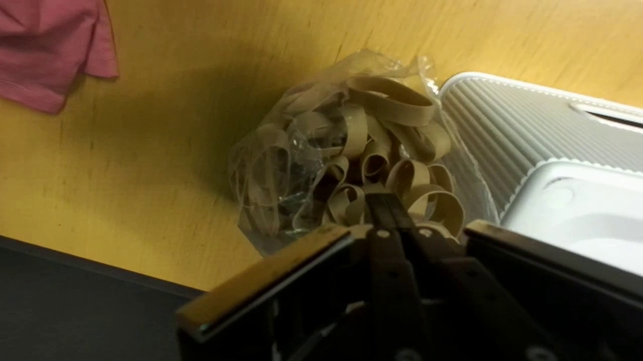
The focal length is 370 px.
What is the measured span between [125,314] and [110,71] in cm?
30.1

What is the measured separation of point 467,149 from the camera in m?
0.258

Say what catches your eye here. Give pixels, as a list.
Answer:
- clear rubber band bag (301,145)

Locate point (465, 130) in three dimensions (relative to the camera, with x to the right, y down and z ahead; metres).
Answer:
(0.105, -0.037, 0.267)

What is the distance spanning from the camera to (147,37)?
32.3 cm

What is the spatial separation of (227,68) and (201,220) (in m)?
0.178

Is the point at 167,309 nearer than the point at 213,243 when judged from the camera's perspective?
No

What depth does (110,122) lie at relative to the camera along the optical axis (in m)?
0.365

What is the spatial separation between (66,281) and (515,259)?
52.9 centimetres

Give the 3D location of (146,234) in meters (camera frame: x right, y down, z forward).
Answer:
(-0.205, 0.062, 0.433)

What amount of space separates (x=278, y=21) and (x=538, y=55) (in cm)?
22.1

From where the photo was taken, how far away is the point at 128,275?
46.6cm

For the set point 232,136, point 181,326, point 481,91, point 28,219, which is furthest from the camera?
point 28,219

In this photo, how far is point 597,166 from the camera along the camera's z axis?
0.195 meters

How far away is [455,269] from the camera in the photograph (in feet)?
0.333

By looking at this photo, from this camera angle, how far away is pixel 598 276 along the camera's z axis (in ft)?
0.322

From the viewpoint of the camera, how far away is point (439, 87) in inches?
12.98

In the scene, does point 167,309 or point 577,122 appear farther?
point 167,309
